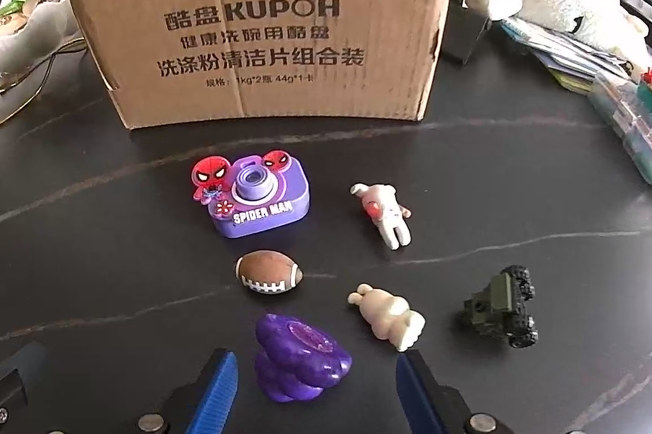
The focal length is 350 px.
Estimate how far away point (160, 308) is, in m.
0.166
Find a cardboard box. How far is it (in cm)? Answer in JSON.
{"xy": [289, 11], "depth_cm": 15.8}
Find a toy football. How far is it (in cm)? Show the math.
Location: (267, 272)
Opposite edges: (235, 272), (301, 272)
Apparent size = 301 - 235 = 66 px
True size ≈ 3.1 cm
Distance from the camera = focal length · true size / apparent size = 350 · 3.1 / 66 = 16.4 cm
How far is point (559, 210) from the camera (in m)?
0.192
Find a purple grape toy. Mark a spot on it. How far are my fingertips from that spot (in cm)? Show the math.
Where the fingertips would meet: pixel (318, 357), depth ≈ 12.9 cm
Purple grape toy: pixel (301, 361), depth ≈ 11.9 cm
Forward = object depth - fingertip depth = 11.9 - 12.9 = -1.0 cm
Right of the fingertips ≈ -0.6 cm
Down from the fingertips ≈ -0.1 cm
Total distance = √(forward² + right² + down²) = √((-1.0)² + (-0.6)² + (-0.1)²) = 1.2 cm
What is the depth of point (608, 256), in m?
0.173
